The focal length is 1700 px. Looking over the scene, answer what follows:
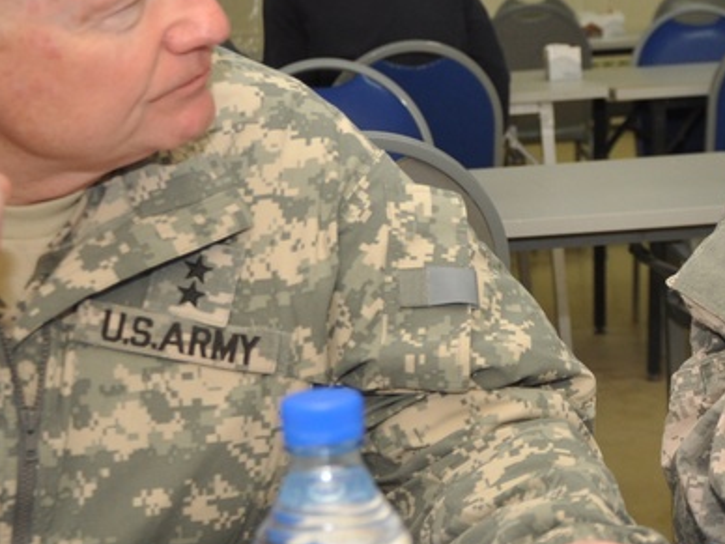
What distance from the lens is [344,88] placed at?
3.94 metres

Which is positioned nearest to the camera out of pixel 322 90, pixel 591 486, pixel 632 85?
pixel 591 486

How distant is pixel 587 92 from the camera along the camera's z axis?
535 centimetres

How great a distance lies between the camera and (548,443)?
52.9 inches

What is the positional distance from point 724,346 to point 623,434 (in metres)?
2.85

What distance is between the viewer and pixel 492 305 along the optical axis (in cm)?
141

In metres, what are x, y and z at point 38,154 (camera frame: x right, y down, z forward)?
(-0.24, -0.09, 1.30)

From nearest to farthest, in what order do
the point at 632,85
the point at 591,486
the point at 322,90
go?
the point at 591,486
the point at 322,90
the point at 632,85

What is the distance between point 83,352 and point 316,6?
401 cm

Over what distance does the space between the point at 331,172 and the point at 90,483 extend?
0.31 metres

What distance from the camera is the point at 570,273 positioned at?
684 cm

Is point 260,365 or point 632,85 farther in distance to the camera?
point 632,85

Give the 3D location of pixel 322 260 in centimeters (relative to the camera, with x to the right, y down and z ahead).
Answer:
(-3, -1, 141)

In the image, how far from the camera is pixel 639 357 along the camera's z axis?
16.8 feet

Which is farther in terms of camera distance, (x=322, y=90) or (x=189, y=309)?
(x=322, y=90)

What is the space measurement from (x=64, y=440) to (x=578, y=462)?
1.30 ft

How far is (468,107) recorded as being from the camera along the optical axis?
4682mm

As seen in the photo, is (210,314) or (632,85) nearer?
(210,314)

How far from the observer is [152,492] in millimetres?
1373

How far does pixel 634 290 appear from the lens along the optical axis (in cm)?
579

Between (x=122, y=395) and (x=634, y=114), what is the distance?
437 centimetres

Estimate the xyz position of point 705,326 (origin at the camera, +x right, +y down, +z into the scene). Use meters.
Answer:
(0.30, 0.05, 1.49)

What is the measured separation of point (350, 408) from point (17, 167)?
576mm
